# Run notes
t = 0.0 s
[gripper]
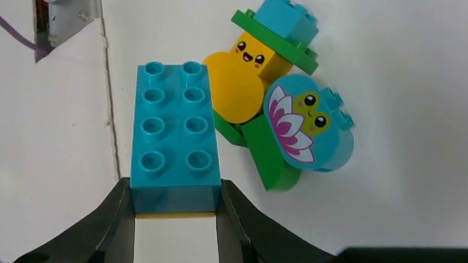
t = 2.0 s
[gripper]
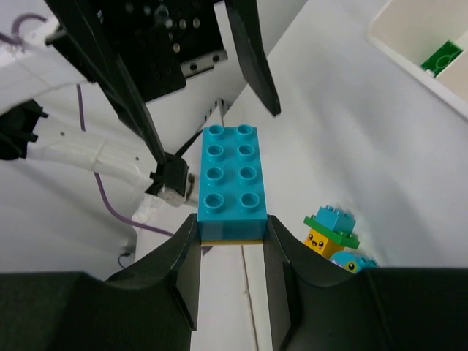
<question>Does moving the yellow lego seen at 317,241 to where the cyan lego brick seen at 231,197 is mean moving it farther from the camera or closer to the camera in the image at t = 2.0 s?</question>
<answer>closer</answer>
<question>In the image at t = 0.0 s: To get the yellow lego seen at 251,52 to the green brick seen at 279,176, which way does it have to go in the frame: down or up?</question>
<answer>down</answer>
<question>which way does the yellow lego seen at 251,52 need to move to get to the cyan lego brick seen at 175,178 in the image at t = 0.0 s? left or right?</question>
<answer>left</answer>
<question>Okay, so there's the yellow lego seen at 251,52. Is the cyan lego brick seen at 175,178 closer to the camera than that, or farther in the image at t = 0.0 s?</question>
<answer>closer</answer>
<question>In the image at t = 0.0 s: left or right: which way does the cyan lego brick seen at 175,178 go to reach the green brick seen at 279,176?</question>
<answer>right</answer>
